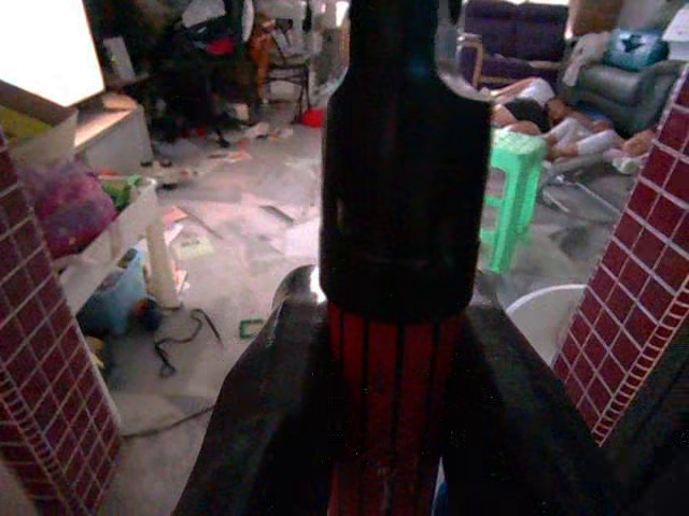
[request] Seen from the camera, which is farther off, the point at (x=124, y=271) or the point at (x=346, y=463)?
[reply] point at (x=124, y=271)
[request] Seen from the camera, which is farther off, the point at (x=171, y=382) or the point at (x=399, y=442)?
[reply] point at (x=171, y=382)
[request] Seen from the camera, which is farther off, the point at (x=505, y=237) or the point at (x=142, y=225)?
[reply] point at (x=505, y=237)
